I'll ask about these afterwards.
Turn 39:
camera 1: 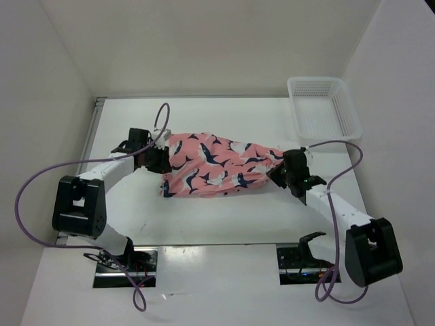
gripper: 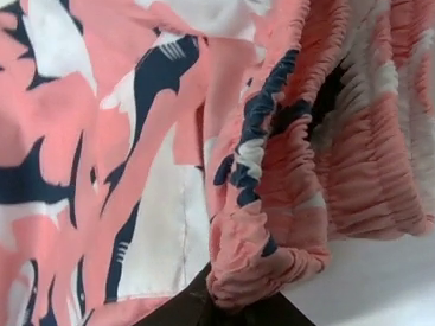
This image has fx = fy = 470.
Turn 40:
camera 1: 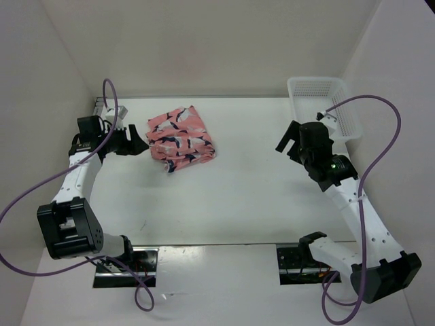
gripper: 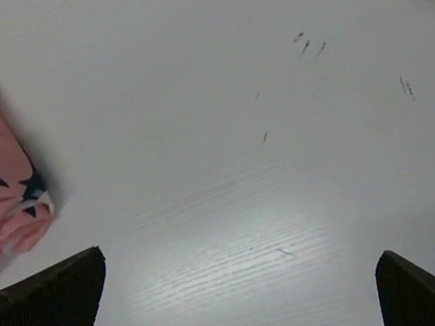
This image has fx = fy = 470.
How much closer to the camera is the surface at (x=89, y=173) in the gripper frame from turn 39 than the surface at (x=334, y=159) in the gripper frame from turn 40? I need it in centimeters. 9.4 cm.
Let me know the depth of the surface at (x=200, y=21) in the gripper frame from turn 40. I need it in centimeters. Around 43.1 cm.
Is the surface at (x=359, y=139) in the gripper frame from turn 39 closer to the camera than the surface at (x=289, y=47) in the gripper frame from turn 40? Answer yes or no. Yes.
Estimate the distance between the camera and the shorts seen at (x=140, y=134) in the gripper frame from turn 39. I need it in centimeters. Around 21.6 cm.
